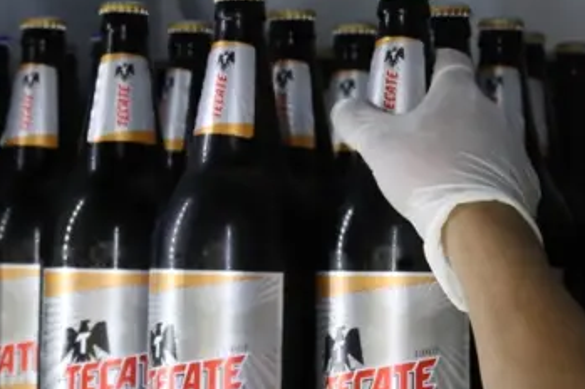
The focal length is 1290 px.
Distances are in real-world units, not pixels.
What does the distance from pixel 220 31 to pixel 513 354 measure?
389mm

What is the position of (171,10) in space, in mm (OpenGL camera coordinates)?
(-141, 215, -1508)

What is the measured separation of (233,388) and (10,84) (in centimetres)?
51

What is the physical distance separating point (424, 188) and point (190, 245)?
19 centimetres

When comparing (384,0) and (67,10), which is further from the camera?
(67,10)

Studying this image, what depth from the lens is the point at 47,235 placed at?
1.13m

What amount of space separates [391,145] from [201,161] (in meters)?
0.16

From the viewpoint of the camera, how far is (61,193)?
1140 millimetres

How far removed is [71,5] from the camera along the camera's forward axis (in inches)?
58.6

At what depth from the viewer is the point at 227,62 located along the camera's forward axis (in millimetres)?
1049

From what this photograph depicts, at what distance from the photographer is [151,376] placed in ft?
3.21

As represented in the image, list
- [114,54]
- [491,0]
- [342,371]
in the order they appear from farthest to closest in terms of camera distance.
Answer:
[491,0]
[114,54]
[342,371]

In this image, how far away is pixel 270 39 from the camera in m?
1.17

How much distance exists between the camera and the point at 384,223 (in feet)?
3.23

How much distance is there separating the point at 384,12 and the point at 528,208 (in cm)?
20

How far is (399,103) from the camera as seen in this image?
40.6 inches

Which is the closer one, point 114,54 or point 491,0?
point 114,54

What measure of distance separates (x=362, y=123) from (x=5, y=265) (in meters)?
0.37

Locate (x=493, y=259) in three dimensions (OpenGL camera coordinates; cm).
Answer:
(14, -4, -87)

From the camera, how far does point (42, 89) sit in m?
1.21

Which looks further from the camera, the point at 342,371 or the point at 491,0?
the point at 491,0

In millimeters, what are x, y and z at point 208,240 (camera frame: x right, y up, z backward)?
(-64, -35, -988)

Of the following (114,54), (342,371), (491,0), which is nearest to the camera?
(342,371)
